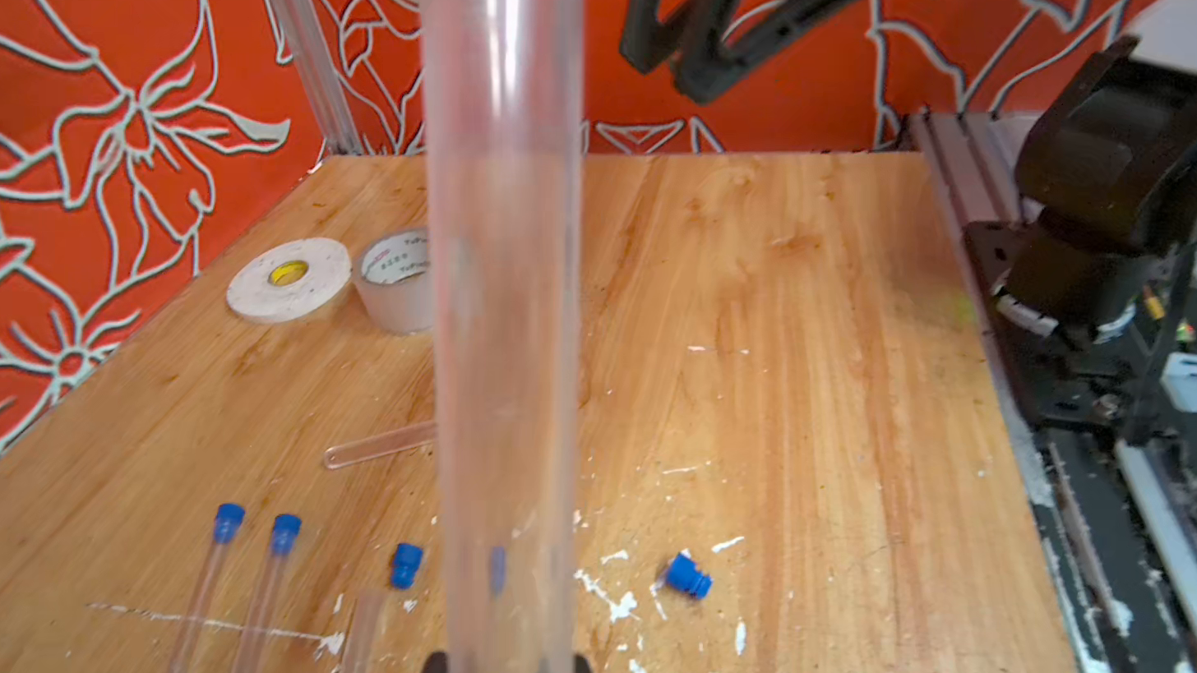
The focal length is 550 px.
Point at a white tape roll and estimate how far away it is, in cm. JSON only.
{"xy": [295, 277], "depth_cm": 56.3}
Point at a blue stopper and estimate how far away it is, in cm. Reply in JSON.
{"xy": [685, 575], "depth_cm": 28.5}
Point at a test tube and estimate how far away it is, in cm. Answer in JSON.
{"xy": [229, 517], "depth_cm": 36.2}
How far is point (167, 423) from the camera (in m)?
0.448
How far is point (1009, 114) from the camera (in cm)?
55.9
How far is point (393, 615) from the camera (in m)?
0.306
